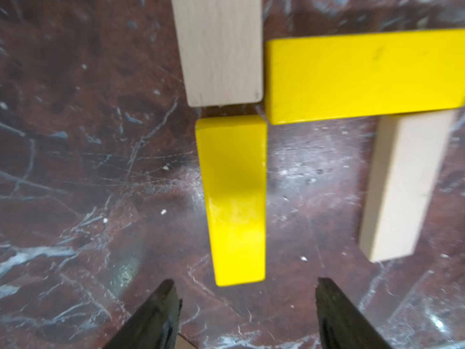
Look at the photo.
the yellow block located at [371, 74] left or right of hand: right
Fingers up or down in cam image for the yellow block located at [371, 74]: up
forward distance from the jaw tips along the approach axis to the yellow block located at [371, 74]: 0.031 metres
